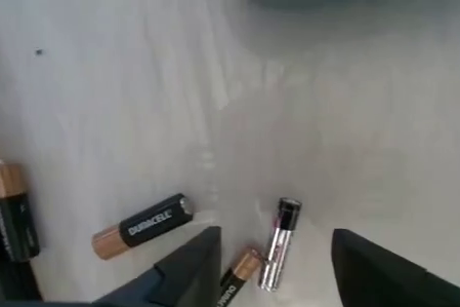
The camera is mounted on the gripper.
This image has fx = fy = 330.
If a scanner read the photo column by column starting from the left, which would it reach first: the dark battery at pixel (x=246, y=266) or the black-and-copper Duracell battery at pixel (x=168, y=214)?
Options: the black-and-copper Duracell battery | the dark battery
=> the black-and-copper Duracell battery
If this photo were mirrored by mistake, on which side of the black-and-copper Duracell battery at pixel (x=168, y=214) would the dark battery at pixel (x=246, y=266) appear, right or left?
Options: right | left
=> left
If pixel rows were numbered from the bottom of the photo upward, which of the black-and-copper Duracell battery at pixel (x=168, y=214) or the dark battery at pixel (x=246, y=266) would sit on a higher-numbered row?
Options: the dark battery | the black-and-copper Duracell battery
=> the black-and-copper Duracell battery
